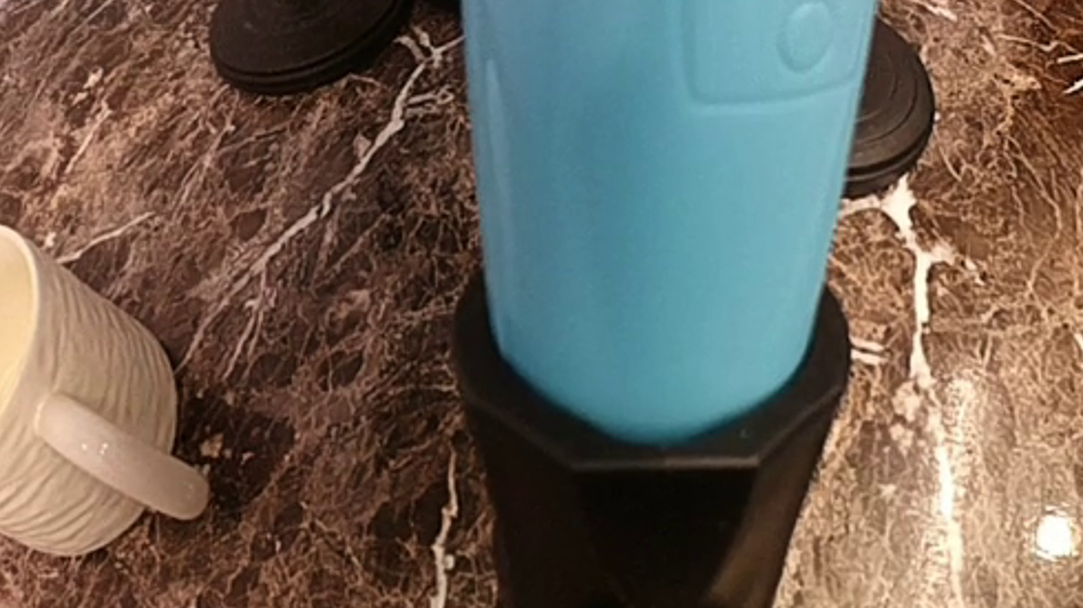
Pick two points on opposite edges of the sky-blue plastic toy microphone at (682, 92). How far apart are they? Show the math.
Real span ≈ 3.0 cm
Endpoints: (471, 92), (858, 92)
Span in pixels = 858 - 471 = 387 px
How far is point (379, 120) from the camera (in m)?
0.317
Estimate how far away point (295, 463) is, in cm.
24.2
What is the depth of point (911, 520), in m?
0.233
